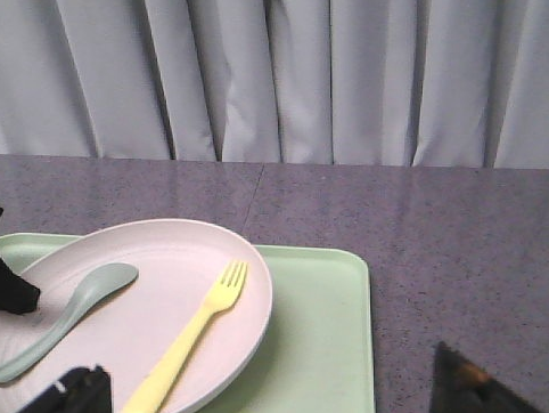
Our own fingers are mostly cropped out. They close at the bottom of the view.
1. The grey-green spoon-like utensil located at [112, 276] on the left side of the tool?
yes
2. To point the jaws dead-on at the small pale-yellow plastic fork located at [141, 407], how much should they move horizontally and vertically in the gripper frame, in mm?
80 millimeters to the left; 159 millimeters down
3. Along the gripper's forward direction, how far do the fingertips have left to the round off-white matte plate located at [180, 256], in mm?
381 millimeters
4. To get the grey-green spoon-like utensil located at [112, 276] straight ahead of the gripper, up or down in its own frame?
down
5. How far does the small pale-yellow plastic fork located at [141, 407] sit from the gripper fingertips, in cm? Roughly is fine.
28 centimeters
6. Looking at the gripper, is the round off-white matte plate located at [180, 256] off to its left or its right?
left
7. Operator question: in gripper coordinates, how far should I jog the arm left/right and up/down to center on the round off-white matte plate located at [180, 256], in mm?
75 millimeters to the left; 115 millimeters down
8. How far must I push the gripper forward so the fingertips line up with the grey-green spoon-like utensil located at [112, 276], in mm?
357 millimeters
